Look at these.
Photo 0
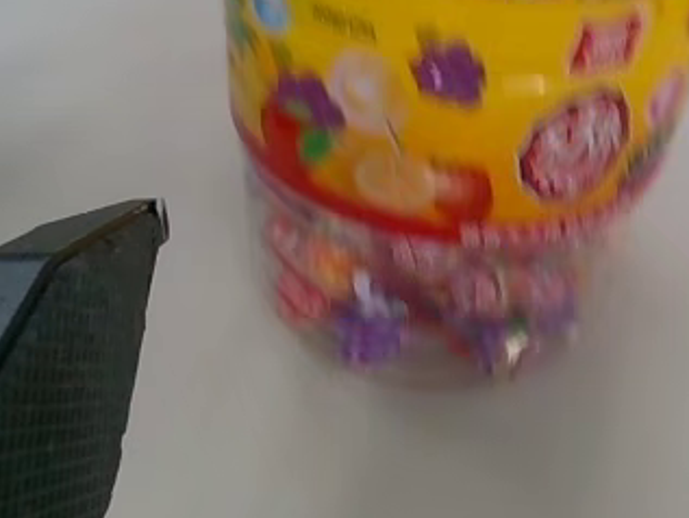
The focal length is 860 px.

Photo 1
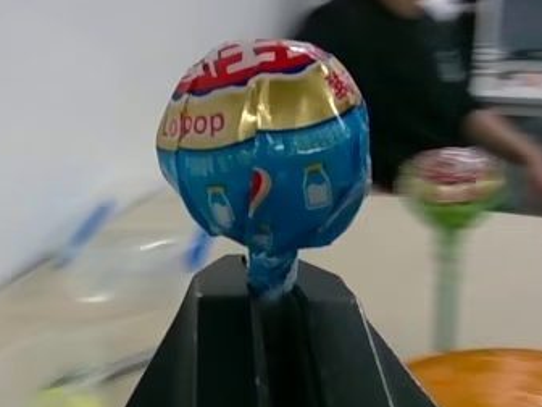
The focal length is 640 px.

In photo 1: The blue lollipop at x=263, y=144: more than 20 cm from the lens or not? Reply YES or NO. NO
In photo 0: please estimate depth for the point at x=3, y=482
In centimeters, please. ~6.7 cm
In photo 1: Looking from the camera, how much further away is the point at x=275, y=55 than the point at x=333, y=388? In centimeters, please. ~2.1 cm
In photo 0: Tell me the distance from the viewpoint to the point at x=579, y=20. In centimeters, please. ~18.8 cm
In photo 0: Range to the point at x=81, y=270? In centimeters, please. ~8.1 cm
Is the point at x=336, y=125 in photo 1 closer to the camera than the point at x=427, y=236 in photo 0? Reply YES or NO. YES
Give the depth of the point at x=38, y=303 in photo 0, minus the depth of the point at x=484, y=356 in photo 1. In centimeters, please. -13.3 cm
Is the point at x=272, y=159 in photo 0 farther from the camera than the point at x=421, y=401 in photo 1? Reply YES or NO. YES
